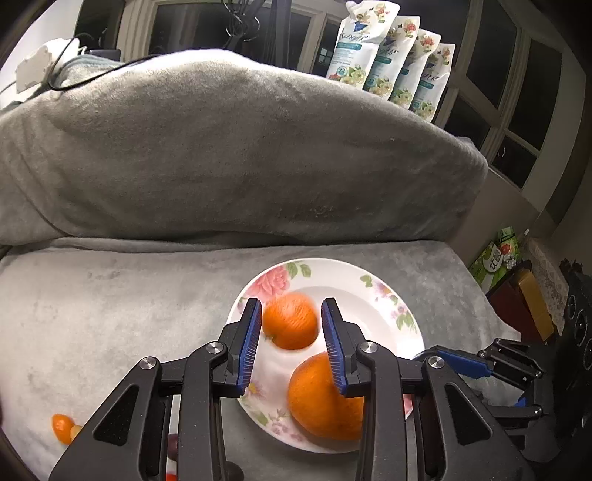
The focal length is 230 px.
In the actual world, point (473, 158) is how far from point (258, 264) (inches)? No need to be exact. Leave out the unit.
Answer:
15
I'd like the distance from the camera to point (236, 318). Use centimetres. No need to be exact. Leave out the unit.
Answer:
17
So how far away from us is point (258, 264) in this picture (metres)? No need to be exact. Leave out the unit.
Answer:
0.25
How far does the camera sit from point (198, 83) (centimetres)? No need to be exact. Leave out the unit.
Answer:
14
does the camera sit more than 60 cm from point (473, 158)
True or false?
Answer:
false
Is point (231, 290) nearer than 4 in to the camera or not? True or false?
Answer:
false
